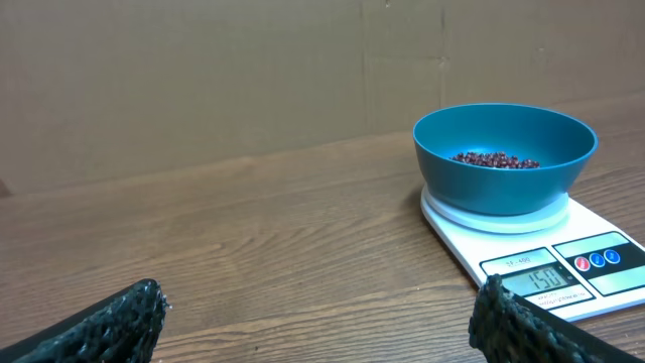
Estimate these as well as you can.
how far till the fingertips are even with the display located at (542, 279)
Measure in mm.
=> 140 mm.
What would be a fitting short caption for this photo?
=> Weighing beans in a blue bowl
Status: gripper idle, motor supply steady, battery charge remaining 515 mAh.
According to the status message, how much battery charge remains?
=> The remaining battery charge is 515 mAh.
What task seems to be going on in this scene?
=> Some small dark red beans or similar items are being weighed in a bowl on a digital scale.
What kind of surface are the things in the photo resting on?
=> A brown wood-grain tabletop
